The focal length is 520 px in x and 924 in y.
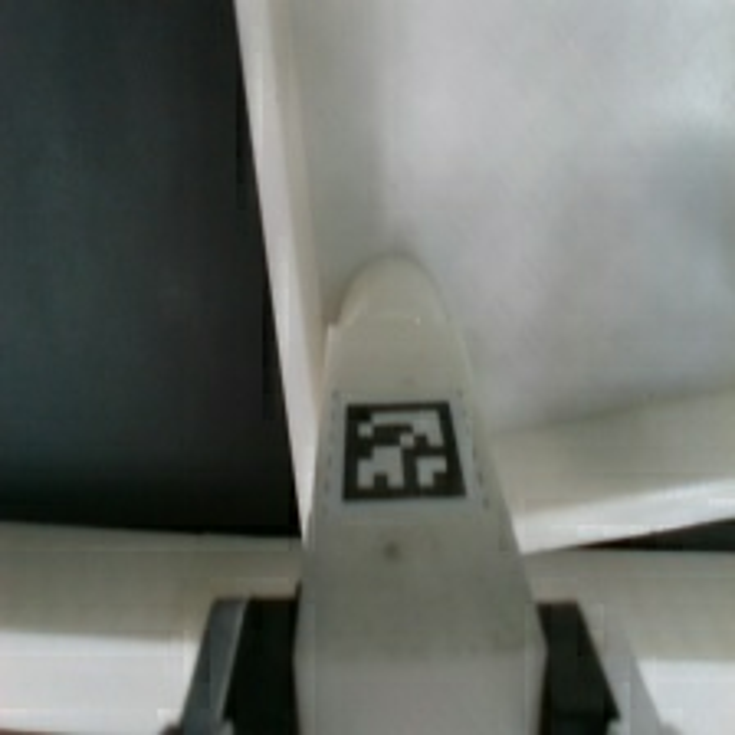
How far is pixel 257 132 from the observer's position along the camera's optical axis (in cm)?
11.3

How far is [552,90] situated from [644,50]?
0.02 metres

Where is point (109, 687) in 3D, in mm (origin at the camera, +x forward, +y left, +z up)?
(149, 75, -52)

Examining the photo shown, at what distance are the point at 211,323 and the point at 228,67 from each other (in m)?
0.04

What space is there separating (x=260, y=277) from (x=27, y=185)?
6.6 centimetres

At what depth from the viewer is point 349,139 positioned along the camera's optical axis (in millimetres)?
140

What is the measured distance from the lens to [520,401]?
0.16 metres

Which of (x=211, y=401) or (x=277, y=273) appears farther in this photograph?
(x=211, y=401)

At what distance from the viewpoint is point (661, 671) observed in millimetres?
146

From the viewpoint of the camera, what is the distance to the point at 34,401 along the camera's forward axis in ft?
0.53

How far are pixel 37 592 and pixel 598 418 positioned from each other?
17.0cm

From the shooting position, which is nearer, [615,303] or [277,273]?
[277,273]

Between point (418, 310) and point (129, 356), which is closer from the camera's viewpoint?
point (418, 310)

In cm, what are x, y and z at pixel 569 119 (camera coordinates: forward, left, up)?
(13.9, -5.2, 3.6)

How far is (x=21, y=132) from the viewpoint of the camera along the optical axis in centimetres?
14.3

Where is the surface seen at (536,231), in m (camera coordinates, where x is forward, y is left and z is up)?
(0.145, -0.046, 0.021)

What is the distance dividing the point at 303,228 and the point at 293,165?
0.01m

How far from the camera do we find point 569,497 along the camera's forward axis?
137mm

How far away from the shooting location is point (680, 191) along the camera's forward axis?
5.60 inches

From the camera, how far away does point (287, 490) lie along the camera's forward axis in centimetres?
16.5

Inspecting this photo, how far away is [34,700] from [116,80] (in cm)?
10.3
